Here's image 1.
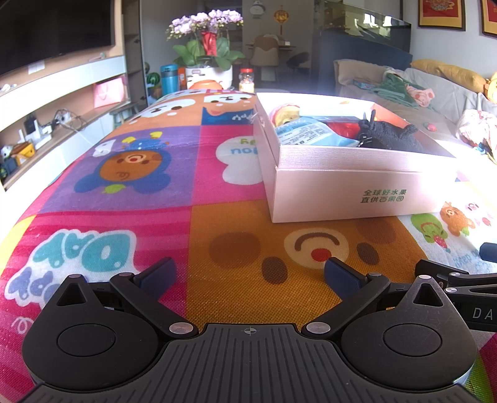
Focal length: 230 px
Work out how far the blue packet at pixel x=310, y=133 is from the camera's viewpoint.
8.3 inches
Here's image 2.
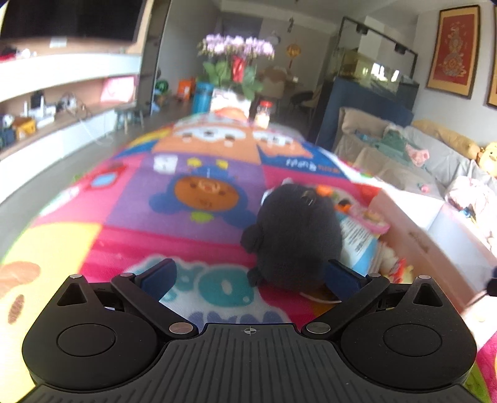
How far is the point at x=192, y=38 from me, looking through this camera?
124.3 inches
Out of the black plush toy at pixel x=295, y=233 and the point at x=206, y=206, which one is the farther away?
the point at x=206, y=206
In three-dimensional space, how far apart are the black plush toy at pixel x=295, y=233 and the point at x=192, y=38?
168.3 inches
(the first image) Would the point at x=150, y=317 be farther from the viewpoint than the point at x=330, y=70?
no
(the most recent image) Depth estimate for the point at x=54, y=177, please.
42.6 inches
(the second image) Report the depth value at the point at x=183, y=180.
12.1 inches
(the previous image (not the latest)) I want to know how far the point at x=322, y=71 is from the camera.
70.3 inches
